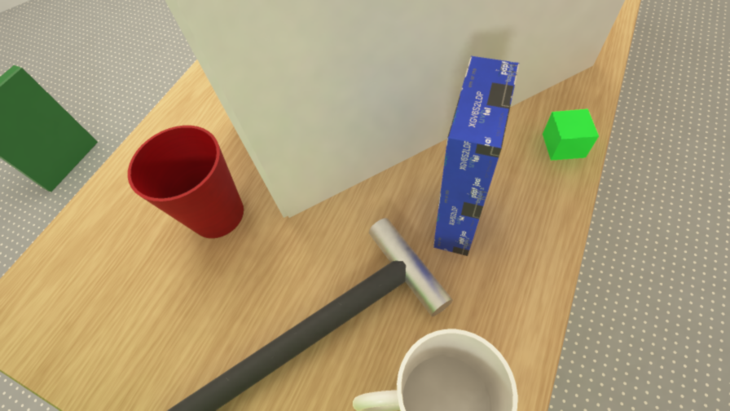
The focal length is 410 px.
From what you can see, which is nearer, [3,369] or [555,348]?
[555,348]

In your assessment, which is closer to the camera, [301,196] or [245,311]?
[245,311]

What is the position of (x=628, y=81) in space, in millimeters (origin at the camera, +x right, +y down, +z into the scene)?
(1025, -480, 1609)

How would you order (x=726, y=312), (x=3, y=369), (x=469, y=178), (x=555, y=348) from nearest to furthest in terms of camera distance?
(x=469, y=178) < (x=555, y=348) < (x=3, y=369) < (x=726, y=312)

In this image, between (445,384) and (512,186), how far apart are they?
0.23 metres

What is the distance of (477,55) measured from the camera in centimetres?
42.7

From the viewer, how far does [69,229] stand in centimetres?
50.6

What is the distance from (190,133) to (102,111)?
66.74 inches

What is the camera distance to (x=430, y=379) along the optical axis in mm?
381

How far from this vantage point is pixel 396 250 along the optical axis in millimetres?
425

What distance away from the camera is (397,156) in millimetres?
498

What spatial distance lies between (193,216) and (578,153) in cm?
43.4

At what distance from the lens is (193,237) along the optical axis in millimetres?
484

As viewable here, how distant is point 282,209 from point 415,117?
183mm

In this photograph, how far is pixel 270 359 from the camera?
383 millimetres

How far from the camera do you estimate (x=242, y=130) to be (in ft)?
1.16

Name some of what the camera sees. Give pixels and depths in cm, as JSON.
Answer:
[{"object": "hammer", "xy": [327, 320], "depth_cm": 39.7}, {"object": "mug", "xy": [448, 377], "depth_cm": 38.1}, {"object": "box", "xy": [473, 150], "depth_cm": 29.2}, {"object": "cube", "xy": [569, 134], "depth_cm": 46.0}]

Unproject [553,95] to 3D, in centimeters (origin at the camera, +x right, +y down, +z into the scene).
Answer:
(24.7, -14.4, 54.3)
